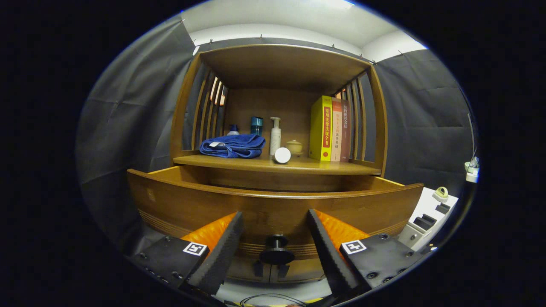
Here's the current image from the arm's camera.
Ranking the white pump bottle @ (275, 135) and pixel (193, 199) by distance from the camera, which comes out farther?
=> The white pump bottle @ (275, 135).
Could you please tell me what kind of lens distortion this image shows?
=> Strong fisheye distortion
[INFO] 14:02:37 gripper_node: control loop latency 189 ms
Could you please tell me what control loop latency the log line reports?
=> The log line reports a control loop latency of 189 ms.
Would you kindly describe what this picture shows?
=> A gripper with two orange and black fingers is in front of a wooden cabinet with an open drawer and a shelf holding a blue cloth, bottles and some books.
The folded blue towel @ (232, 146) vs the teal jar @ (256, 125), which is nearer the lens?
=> The folded blue towel.
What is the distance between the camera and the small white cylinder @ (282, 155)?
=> About 14.4 inches.
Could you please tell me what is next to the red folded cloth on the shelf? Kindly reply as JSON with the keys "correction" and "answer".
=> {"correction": "The folded cloth on the shelf is blue, not red.", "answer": "A white pump bottle stands to its right."}
